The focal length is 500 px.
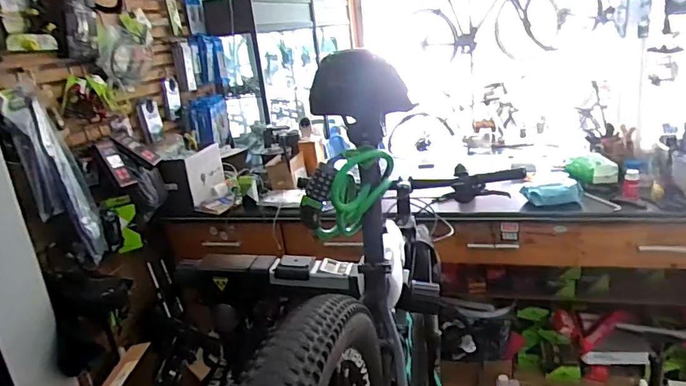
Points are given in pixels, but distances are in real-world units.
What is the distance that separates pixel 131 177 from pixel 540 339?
2.052 metres

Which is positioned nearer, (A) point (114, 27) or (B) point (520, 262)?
(B) point (520, 262)

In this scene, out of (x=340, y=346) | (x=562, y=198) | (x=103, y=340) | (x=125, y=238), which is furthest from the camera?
(x=125, y=238)

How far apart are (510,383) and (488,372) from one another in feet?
0.418

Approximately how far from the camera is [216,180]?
2717mm

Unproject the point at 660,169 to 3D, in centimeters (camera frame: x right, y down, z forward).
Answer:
(126.5, -9.3, 198.9)

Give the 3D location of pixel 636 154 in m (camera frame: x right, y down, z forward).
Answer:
(1.245, -0.163, 2.117)

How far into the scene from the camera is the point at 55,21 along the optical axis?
224.2 cm

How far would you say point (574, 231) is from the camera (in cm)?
189.2

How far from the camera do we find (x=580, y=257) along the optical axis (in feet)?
6.248

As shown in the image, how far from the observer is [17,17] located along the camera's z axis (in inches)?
83.12

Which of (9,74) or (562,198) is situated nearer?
(562,198)

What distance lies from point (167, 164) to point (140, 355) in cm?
103.4

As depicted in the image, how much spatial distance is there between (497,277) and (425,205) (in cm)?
98.6

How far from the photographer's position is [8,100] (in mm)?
1996

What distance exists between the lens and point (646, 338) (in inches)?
73.57

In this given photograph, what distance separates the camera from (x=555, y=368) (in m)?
2.092

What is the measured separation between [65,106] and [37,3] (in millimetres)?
452

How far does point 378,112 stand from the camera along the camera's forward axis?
708mm

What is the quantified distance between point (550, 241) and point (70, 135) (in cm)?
216.2

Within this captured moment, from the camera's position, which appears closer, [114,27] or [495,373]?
[495,373]

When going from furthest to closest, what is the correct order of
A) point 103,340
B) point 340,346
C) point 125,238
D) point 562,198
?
point 125,238 > point 103,340 > point 562,198 > point 340,346

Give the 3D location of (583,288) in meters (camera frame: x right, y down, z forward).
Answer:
(1.077, 0.426, 2.231)
